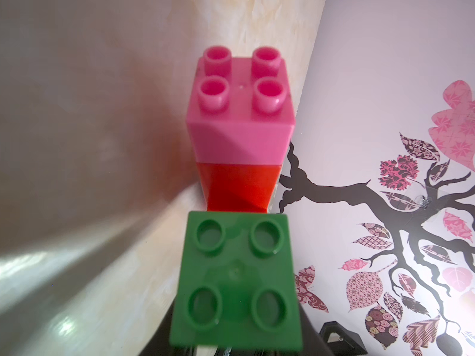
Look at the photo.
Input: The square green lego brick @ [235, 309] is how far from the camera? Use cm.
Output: 5.5cm from the camera.
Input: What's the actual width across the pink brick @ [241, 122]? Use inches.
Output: Around 1.3in, I'd say.
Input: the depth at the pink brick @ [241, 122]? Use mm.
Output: Roughly 60mm from the viewpoint.
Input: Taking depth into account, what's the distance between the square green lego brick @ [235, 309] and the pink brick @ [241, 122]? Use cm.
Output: Around 5.0cm.
